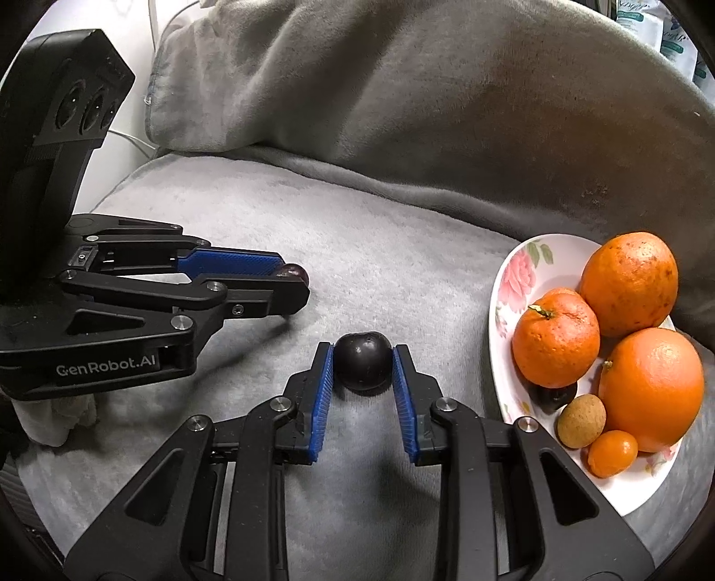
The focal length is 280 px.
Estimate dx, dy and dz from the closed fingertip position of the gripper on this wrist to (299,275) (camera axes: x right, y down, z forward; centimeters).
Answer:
(-3.2, -4.0, 0.8)

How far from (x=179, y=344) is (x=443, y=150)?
195 mm

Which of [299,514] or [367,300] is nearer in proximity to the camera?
[299,514]

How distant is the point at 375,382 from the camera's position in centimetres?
11.2

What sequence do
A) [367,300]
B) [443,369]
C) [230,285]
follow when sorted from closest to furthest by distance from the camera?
1. [230,285]
2. [443,369]
3. [367,300]

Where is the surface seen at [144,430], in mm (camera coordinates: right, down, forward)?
(-117, 81, 99)

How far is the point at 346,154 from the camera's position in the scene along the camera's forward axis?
22.7 centimetres

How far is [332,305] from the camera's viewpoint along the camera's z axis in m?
0.15

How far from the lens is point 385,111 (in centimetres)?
17.5

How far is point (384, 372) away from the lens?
11.2 cm

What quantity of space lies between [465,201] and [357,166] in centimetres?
9.9

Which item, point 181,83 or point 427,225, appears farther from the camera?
point 181,83

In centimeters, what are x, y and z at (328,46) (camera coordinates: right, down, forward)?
(-2.2, -17.1, 14.4)

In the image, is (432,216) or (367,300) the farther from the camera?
(432,216)

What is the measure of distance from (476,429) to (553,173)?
0.578 ft

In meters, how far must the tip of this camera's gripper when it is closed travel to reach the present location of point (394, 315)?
0.03

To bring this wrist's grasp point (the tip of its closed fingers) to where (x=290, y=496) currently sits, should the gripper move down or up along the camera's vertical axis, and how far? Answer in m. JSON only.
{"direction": "down", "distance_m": 0.056}

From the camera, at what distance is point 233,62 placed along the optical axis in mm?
180

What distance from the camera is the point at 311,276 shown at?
164mm

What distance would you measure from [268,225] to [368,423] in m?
0.15

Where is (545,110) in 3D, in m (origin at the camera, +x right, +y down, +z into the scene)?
(0.114, -0.105, 0.115)

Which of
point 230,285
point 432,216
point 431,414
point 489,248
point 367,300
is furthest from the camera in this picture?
point 432,216

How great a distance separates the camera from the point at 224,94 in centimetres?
21.1

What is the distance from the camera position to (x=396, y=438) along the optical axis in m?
0.11

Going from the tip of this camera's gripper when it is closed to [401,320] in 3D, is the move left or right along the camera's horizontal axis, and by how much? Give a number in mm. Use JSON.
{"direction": "right", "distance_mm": 21}

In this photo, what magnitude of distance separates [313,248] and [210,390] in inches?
4.28

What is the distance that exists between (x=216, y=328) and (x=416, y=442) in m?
0.08
